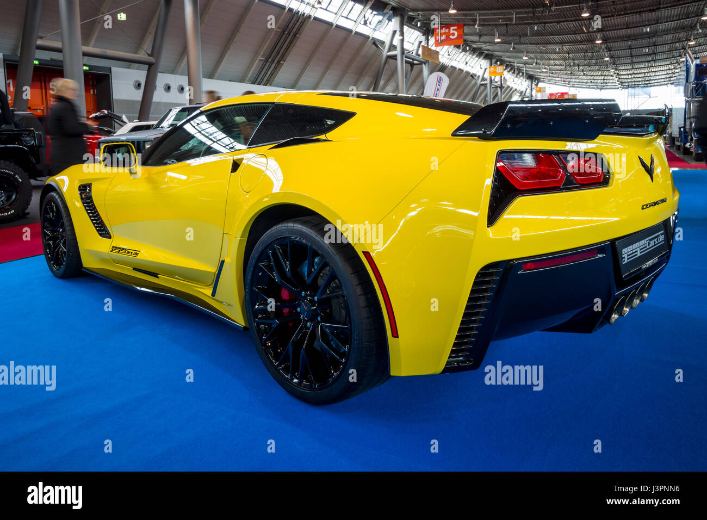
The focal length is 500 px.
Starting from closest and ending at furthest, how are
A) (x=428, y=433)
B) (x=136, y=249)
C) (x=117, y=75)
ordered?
(x=428, y=433) → (x=136, y=249) → (x=117, y=75)

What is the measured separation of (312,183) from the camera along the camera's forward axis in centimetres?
175

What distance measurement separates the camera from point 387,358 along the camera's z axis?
67.2 inches

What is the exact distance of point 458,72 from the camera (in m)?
36.9

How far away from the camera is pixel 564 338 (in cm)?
252

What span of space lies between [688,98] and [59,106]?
36.9 ft

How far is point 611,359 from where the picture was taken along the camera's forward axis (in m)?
2.25

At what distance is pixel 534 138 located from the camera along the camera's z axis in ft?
5.13

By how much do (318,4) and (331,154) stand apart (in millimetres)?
21199

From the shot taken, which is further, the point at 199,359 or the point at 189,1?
the point at 189,1

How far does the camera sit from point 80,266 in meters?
3.60

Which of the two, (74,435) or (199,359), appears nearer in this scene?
(74,435)

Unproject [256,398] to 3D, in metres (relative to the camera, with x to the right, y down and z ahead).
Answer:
(-0.39, 0.56, 2.01)

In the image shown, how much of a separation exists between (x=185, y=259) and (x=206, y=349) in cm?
46

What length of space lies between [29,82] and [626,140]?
1340cm

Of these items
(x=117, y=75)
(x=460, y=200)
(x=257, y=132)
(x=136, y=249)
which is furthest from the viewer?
(x=117, y=75)

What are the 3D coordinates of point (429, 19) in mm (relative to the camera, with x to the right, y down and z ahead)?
(3779, -11902, 24828)

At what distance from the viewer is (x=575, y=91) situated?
57.9 m

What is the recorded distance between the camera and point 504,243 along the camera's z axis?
4.72 ft

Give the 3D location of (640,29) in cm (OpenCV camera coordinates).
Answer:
(1617, -1298, 2830)

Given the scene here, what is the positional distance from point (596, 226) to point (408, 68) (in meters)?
31.5

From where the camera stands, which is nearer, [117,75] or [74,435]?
[74,435]
